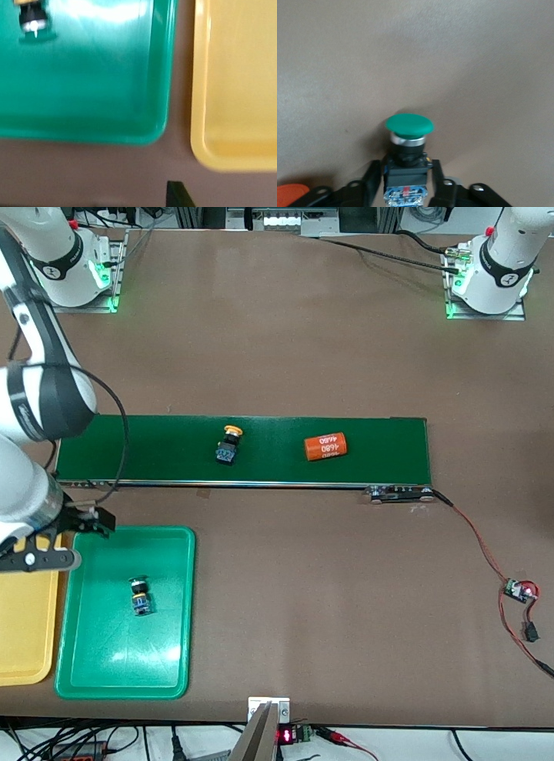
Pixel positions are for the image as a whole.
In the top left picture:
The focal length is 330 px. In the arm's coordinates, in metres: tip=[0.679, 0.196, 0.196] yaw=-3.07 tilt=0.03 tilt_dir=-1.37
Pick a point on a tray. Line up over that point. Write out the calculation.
Tray: pixel (102, 95)
Spot straight below the gripper: (84, 108)
Gap right in the picture ≈ 0.019 m
Gap up in the picture ≈ 0.016 m
Picture right, in the arm's axes = (cos(yaw), sin(yaw)) = (cos(-3.07), sin(-3.07)) = (-0.997, -0.072)
Picture up, in the arm's axes = (-sin(yaw), cos(yaw)) = (0.072, -0.997)
Move = gap right · picture right + gap up · picture up = 0.019 · (-0.997, -0.072) + 0.016 · (0.072, -0.997) = (-0.018, -0.017) m
Target = tip + move = (0.679, 0.196) + (-0.018, -0.017) = (0.661, 0.179) m
Length of the move = √((-0.018)² + (-0.017)²) = 0.025 m
Lined up before the move (within 0.02 m)? 0.025 ≥ 0.02, so no
